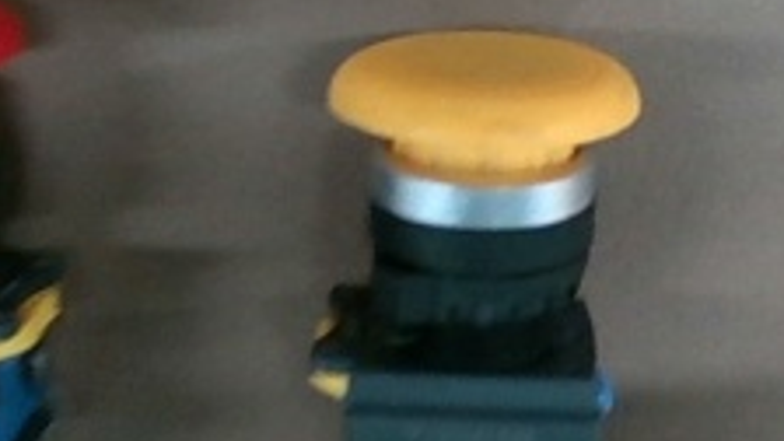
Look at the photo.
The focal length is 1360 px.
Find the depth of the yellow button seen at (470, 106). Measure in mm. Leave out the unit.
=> 168
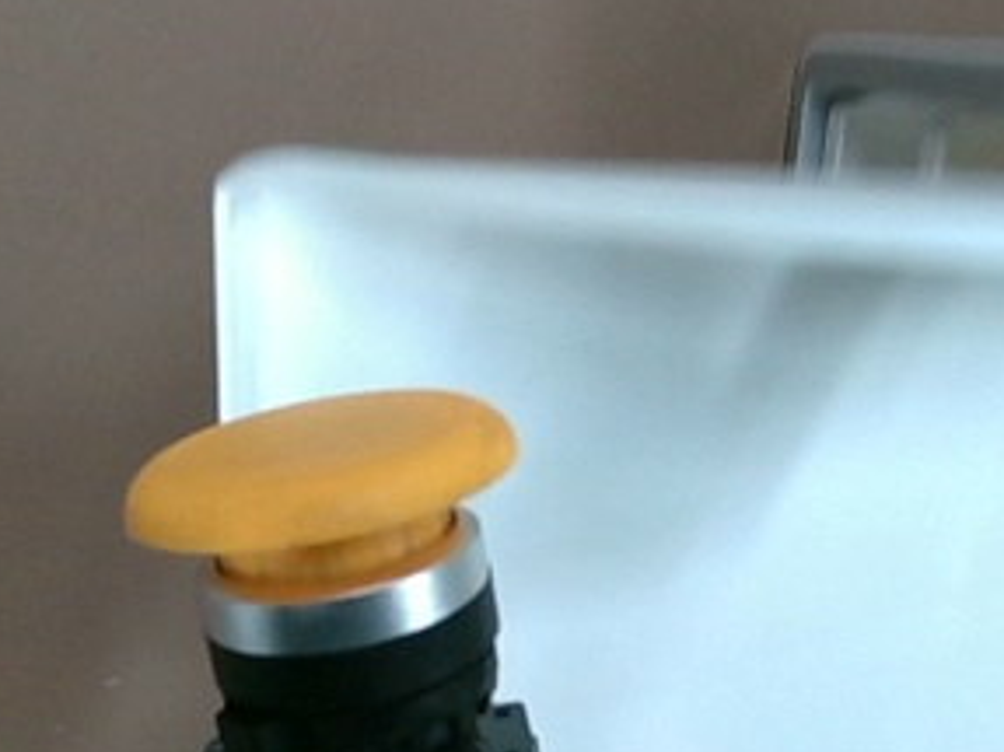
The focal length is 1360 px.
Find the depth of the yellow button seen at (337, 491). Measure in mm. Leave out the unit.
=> 128
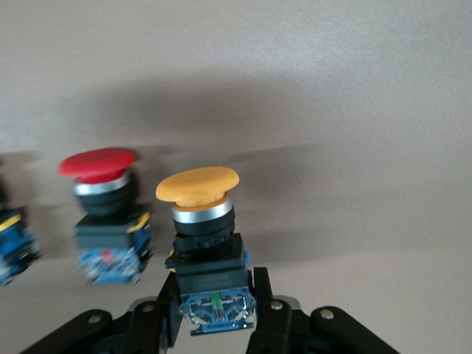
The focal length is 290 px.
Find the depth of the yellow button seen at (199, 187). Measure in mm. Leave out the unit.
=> 130
